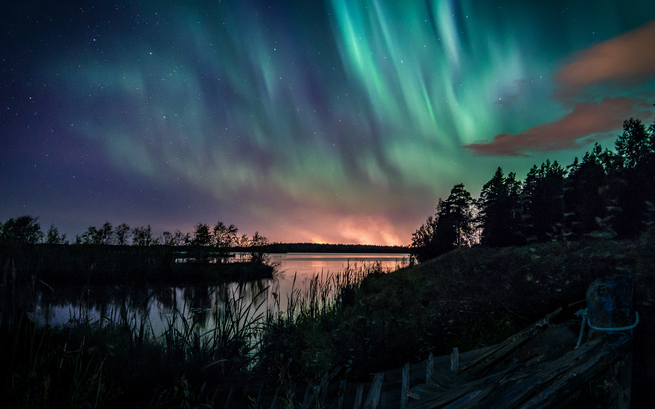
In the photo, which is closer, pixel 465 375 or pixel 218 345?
pixel 465 375

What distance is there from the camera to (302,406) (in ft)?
12.1

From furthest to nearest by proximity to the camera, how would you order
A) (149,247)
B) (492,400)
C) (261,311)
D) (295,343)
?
(149,247)
(261,311)
(295,343)
(492,400)

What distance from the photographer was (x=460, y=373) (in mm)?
3529

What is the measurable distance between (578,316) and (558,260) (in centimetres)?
582

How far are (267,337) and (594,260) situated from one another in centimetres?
764

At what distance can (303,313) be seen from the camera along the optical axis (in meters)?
9.73

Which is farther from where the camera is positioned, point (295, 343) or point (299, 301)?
point (299, 301)

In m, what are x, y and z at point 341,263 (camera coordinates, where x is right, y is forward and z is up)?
(2.48, 58.70, -10.38)

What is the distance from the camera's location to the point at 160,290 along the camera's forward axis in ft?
28.3

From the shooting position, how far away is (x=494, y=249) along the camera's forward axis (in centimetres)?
2080

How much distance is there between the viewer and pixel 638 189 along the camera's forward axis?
89.1 ft

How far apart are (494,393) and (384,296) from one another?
993 centimetres

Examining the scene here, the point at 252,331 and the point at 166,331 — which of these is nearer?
the point at 166,331

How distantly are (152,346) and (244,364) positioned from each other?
188cm

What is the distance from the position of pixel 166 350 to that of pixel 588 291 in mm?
6454

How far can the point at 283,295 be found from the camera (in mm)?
19639

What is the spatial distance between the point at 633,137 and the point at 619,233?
2399 centimetres

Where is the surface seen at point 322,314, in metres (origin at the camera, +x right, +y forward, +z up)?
(-0.13, 9.99, -3.31)

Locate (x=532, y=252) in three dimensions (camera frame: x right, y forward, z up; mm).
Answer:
(7472, 11858, -1733)

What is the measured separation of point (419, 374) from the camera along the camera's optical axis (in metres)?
4.01

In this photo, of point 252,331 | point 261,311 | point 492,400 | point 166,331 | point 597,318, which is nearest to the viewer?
point 492,400

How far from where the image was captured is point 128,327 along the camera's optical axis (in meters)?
5.59
